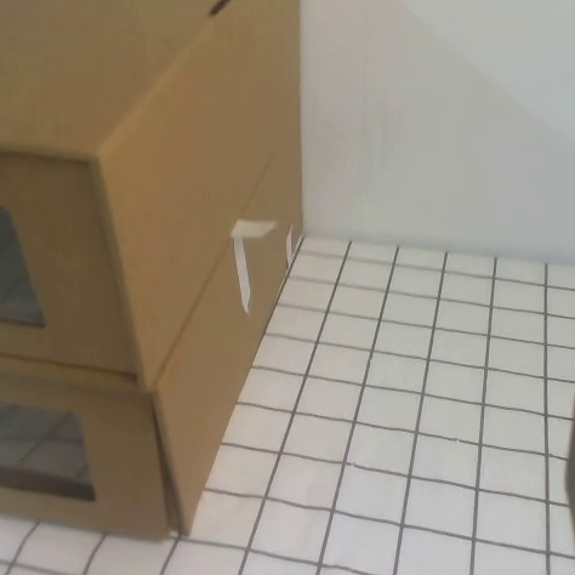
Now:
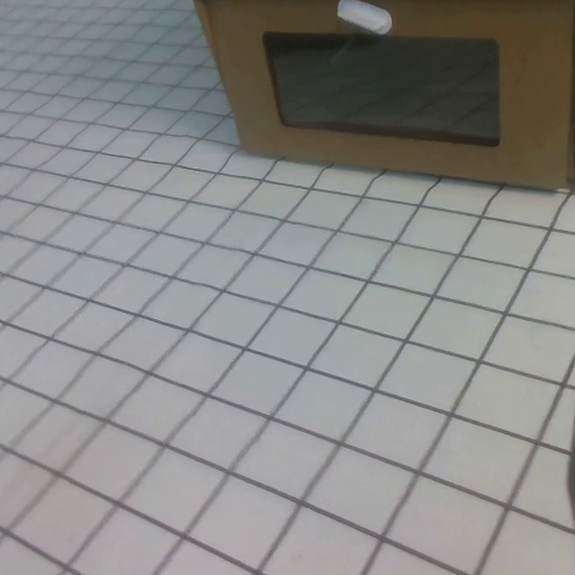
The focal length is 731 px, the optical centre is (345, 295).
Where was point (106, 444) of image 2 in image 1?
out of view
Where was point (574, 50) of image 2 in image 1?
[156, 434]
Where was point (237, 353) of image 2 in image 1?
out of view
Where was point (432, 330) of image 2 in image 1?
out of view
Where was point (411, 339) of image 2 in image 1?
out of view
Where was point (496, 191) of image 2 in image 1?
[99, 539]
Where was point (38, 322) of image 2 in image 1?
out of view
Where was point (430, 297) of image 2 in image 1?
out of view
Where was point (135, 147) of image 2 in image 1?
out of view
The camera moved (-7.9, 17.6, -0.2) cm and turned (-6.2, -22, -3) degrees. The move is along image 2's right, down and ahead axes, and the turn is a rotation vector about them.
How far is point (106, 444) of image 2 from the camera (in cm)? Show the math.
In image 1: out of view, so can't triangulate
Depth ≈ 43.4 cm
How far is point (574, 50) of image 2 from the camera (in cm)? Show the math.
In image 1: (156, 434)
Lens distortion: small
Without the rotation = (156, 434) rotated by (6.2, 22, 3) degrees = (437, 348)
Disparity in y = 348 − 50 = 298 px
Pixels from centre = 348 − 295 = 53 px
Depth = (focal length × move down − pixels from centre × move ahead) ÷ disparity = (731 × 17.6 − 53 × (-0.2)) ÷ 298 = (12865.6 − (-10.6)) ÷ 298 = 12876.2 ÷ 298 = 43.2 cm
